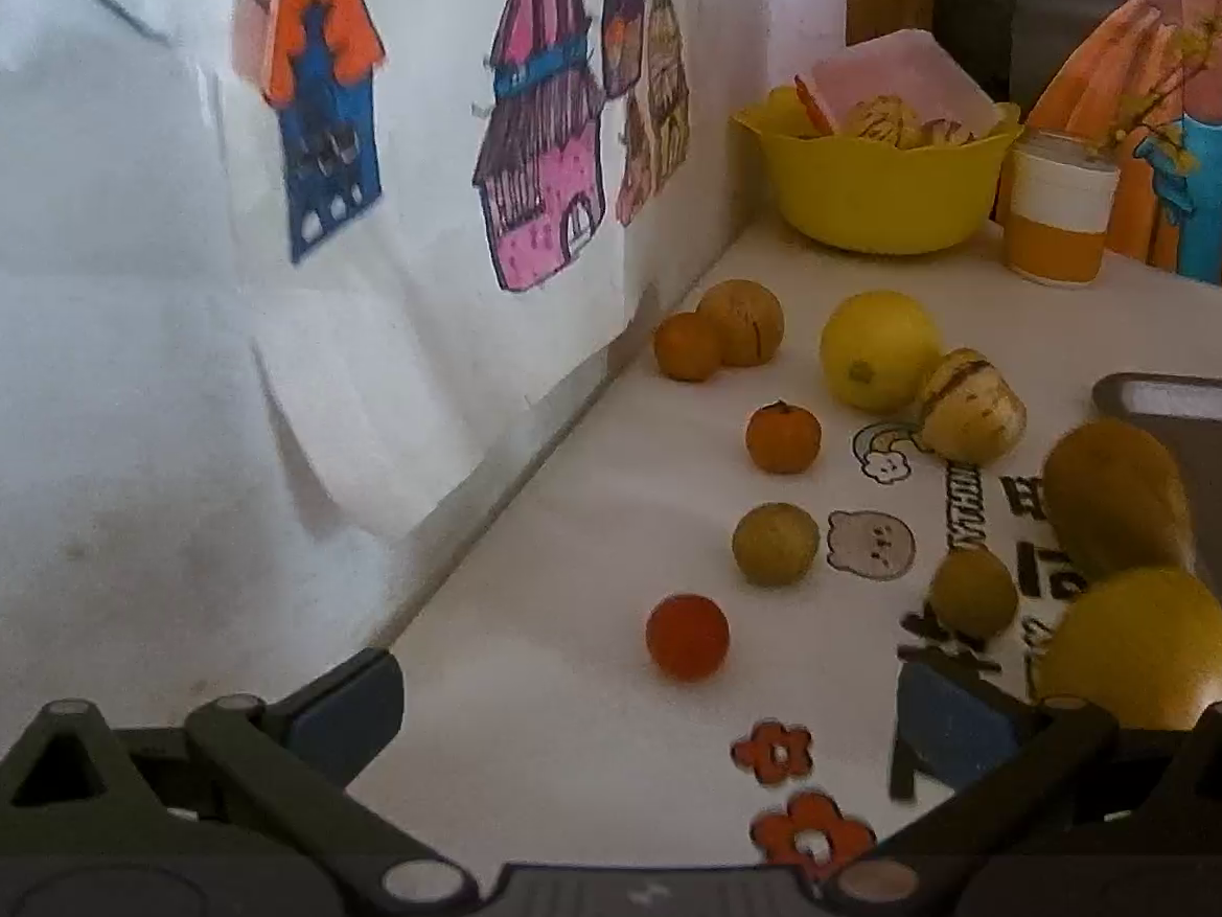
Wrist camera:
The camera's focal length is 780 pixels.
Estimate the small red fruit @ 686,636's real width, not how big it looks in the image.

I'd estimate 24 mm.

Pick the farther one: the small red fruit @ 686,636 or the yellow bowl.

The yellow bowl.

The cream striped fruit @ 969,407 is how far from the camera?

Close to 287 mm.

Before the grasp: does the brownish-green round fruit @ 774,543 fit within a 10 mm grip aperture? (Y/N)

N.

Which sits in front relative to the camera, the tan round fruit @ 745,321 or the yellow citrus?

The yellow citrus is nearer.

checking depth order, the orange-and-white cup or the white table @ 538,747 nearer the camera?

The white table is closer to the camera.

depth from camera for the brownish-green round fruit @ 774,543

It's 242 mm away.

